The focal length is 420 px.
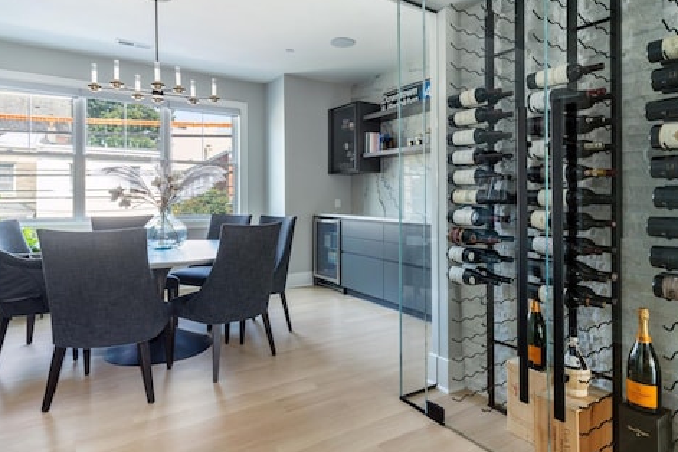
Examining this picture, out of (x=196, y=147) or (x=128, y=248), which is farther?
(x=196, y=147)

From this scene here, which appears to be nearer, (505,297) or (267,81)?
(505,297)

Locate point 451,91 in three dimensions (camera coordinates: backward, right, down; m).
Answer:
(-2.21, 0.62, -0.74)

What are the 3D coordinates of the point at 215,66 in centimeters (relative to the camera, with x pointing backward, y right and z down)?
(-469, -141, -183)

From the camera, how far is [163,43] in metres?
3.94

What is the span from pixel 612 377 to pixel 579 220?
0.67 m

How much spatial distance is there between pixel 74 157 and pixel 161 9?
2.14 metres

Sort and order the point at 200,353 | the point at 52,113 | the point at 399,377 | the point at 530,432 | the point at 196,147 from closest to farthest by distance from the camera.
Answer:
the point at 530,432, the point at 399,377, the point at 200,353, the point at 52,113, the point at 196,147

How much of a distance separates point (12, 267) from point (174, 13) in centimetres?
213

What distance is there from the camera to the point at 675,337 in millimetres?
1574

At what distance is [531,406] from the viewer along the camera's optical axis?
74.3 inches

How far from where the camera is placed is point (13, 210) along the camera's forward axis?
4208 mm

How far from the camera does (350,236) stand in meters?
4.73

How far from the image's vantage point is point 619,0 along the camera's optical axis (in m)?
1.59

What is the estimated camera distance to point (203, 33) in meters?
3.66

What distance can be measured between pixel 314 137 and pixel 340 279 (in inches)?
71.7

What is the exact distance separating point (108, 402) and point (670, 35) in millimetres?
3129

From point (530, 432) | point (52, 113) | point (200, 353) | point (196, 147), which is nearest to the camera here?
point (530, 432)

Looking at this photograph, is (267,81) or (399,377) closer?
(399,377)

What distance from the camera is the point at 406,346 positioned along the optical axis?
8.13 feet

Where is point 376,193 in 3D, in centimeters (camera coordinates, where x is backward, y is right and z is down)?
(-519, 47, -42)

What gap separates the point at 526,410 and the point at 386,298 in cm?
239

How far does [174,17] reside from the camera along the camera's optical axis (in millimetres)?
3307
